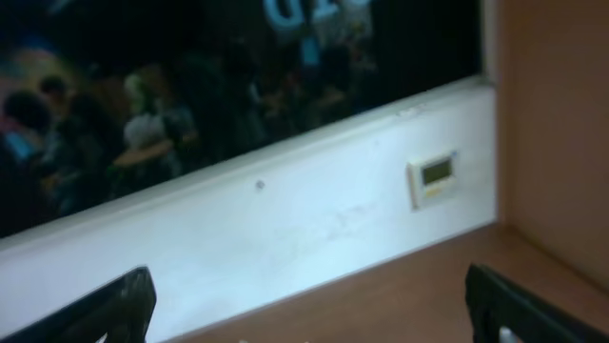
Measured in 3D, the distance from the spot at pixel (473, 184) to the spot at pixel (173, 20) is 77 centimeters.
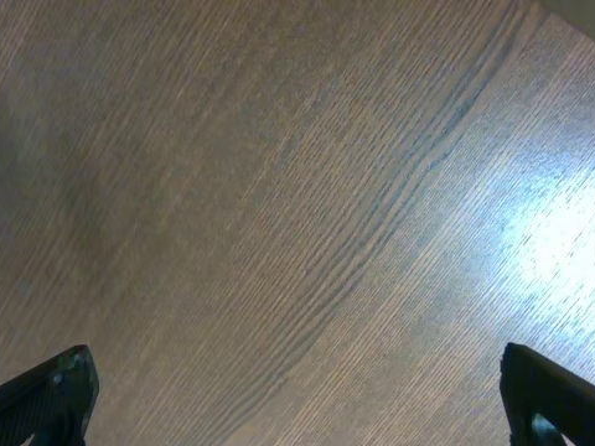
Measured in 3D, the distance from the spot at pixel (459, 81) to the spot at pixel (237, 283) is 20 centimeters.
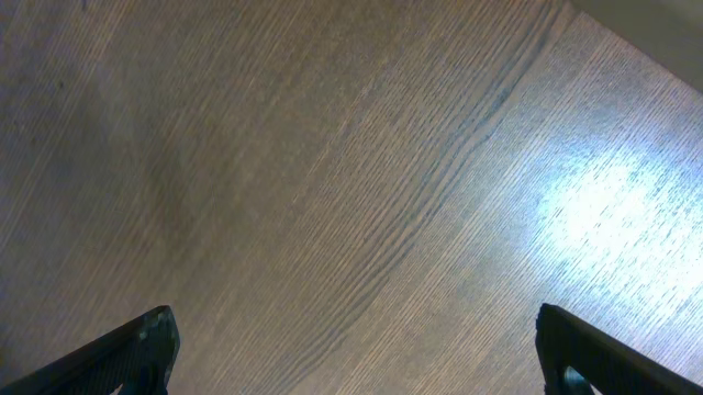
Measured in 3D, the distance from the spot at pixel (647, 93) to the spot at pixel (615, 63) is 3 centimeters.
